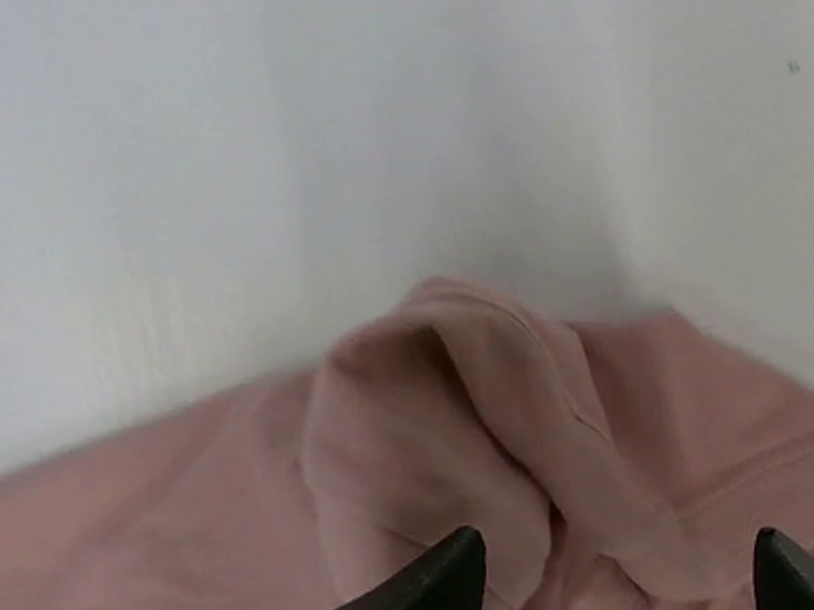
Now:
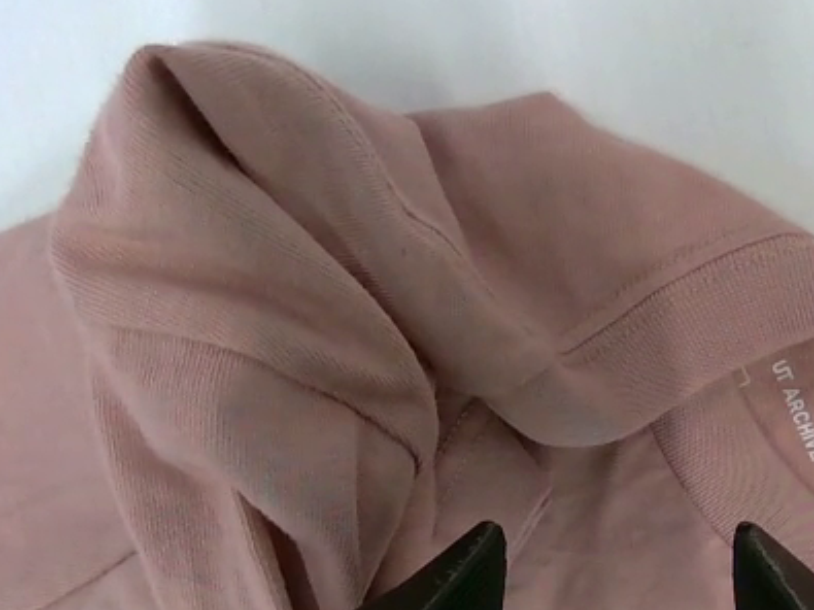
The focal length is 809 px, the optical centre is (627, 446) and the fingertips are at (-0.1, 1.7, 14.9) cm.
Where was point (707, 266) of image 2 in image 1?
[799, 460]
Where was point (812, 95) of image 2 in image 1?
out of view
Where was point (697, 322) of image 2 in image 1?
[787, 504]
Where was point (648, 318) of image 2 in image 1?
[748, 497]
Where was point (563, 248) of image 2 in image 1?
[684, 438]
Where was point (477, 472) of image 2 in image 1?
out of view
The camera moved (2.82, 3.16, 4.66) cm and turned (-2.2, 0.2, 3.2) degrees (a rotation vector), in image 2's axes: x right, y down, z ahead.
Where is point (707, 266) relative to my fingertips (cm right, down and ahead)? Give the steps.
Same point in image 1: (799, 460)
Lens distortion: small
Corrected for the turn = (799, 460) rotated by (2.2, -0.2, -3.2) degrees = (796, 419)
Parallax in y = 419 − 266 = 153 px
Pixels from centre = 419 − 446 = -27 px
Depth = (focal length × move down − pixels from centre × move ahead) ÷ parallax = (809 × 3.16 − (-27) × 4.66) ÷ 153 = (2556.44 − (-125.82)) ÷ 153 = 2682.26 ÷ 153 = 17.5 cm
Right of the camera = (x − centre x) × depth ÷ focal length = (707 − 627) × 17.5 ÷ 809 = 1.7 cm
Down from the camera = (y − centre y) × depth ÷ focal length = (266 − 446) × 17.5 ÷ 809 = -3.9 cm
Offset = (right, down, depth) − fingertips = (1.7, -3.9, 17.5) − (-0.1, 1.7, 14.9) = (1.8, -5.6, 2.6) cm
Between the fingers? no
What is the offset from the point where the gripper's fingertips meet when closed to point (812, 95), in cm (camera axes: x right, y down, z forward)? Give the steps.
Same point in image 1: out of view, so can't triangulate
Depth ≈ 18.5 cm
Right of the camera = (x − centre x) × depth ÷ focal length = (812 − 627) × 18.5 ÷ 809 = 4.2 cm
Down from the camera = (y − centre y) × depth ÷ focal length = (95 − 446) × 18.5 ÷ 809 = -8.0 cm
Offset = (right, down, depth) − fingertips = (4.2, -8.0, 18.5) − (-0.1, 1.7, 14.9) = (4.3, -9.7, 3.6) cm
Between the fingers? no
